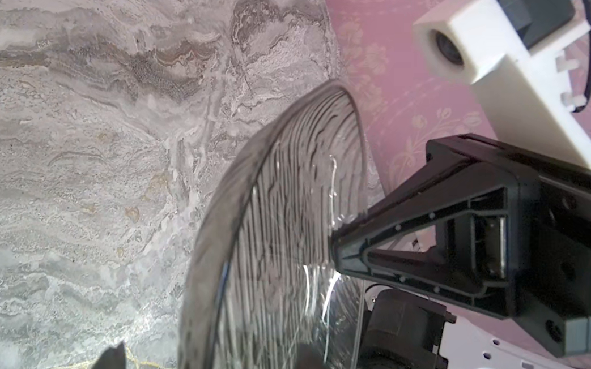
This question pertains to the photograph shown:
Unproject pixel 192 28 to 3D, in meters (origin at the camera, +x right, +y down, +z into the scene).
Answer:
(-0.119, -0.170, 0.418)

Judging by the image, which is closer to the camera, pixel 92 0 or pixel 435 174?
pixel 435 174

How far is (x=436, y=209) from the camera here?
0.196 meters

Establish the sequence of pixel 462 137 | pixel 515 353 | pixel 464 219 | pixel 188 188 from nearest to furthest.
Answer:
pixel 464 219, pixel 462 137, pixel 188 188, pixel 515 353

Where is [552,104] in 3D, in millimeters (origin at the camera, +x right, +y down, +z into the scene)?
(104, -33, 187)

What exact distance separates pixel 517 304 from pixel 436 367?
0.238 m

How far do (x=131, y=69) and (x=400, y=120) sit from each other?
19.68 inches

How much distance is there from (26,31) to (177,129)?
167 millimetres

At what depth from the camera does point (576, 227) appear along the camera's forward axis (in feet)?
0.610

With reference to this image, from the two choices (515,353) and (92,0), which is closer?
(92,0)

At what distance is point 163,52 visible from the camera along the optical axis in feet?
1.258

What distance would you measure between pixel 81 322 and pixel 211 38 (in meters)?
0.318

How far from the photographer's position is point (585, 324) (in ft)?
0.607

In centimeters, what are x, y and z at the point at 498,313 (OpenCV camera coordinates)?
(8.8, 5.4, 20.6)

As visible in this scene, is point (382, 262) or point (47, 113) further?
point (47, 113)

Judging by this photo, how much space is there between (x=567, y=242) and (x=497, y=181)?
3.2cm

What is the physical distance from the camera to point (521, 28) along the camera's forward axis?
17.5cm

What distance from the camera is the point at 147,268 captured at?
0.349m

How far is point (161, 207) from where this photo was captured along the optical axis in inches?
14.44

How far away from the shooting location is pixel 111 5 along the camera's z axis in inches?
13.36

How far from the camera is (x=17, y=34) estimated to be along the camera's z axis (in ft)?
0.888

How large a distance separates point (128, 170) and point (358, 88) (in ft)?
1.648

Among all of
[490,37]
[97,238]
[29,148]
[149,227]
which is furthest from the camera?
[149,227]
